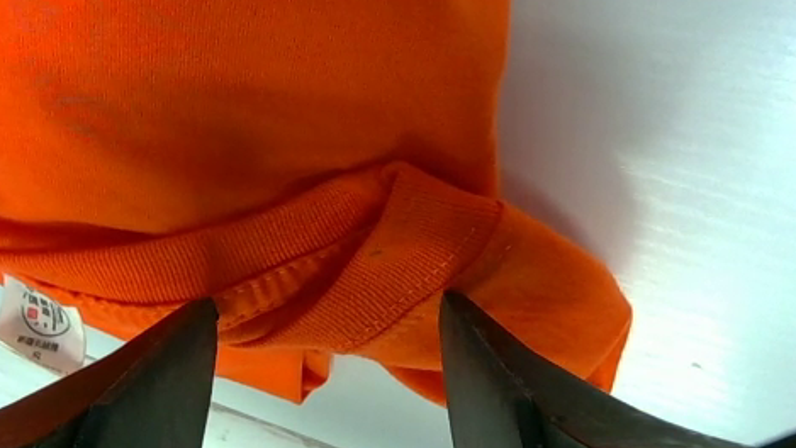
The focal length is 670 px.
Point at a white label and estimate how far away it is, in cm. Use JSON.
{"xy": [36, 328], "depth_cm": 18.1}
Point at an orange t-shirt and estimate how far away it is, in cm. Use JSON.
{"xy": [146, 61], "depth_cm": 11.6}
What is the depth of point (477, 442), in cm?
10.8
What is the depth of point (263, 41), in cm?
11.5
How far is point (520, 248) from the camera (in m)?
0.14
